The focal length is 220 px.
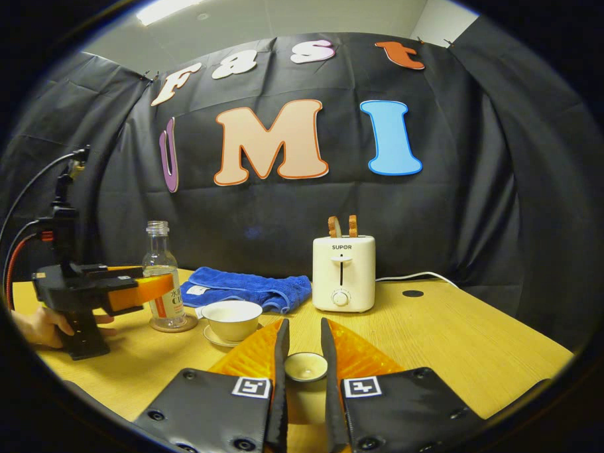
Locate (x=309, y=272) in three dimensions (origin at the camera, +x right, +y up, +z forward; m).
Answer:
(0.023, -0.167, 0.655)

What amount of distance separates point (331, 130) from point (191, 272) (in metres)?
0.76

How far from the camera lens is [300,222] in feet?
2.08

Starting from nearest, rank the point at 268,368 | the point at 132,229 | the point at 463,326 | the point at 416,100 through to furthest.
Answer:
the point at 268,368
the point at 463,326
the point at 416,100
the point at 132,229

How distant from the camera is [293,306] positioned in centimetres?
40.8

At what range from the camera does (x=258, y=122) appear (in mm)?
619

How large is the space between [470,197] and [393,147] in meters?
0.31

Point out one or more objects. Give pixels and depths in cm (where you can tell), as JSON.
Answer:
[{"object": "desk", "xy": [453, 343], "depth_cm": 20.1}, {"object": "lid", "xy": [307, 365], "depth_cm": 9.8}, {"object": "cup", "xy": [231, 318]}]

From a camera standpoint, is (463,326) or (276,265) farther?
(276,265)

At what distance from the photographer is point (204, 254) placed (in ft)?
2.40

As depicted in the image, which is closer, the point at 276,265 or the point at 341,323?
the point at 341,323

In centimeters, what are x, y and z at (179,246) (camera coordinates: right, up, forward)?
(-49.6, -8.9, 74.7)

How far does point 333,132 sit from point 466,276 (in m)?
0.69

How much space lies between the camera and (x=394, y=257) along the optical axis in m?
0.58

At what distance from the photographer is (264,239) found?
26.22 inches

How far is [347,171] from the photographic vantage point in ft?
1.94

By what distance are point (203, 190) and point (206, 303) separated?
0.46 meters

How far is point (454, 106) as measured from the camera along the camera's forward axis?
48.8 centimetres
